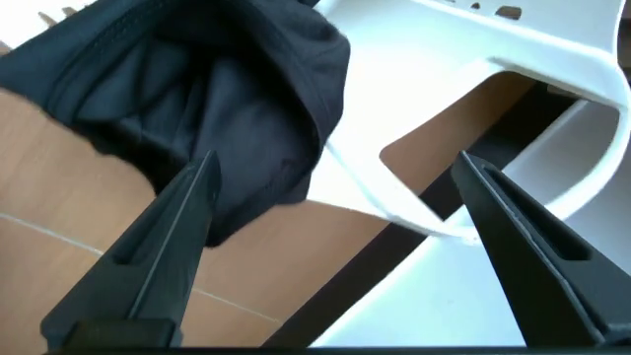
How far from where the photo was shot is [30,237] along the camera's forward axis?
43.7 cm

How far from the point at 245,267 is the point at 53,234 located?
11.50 inches

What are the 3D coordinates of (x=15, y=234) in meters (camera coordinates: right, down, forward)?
(-0.408, 0.078, 0.430)

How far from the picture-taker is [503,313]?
0.471 meters

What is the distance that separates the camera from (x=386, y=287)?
612 millimetres

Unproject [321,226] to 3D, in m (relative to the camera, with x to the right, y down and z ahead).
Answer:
(0.015, 0.091, 0.600)

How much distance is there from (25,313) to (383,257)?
60.4 centimetres

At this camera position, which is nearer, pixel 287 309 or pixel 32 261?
pixel 32 261

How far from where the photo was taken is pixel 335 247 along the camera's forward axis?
0.632m

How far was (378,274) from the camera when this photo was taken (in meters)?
0.636

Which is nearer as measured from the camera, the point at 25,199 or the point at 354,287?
the point at 25,199

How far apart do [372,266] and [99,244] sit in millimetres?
482

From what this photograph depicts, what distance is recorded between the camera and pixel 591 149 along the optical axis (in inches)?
21.26

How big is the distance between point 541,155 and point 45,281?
2.794 ft

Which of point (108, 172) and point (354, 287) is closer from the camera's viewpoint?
point (108, 172)

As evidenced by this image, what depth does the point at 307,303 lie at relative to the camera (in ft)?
2.231

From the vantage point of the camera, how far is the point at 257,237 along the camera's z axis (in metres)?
0.563

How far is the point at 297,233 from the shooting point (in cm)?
58.9

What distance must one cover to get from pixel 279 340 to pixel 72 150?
1.717 ft

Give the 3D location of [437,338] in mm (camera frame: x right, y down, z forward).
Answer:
(197, 258, 507)

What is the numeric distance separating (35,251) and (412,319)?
0.592m
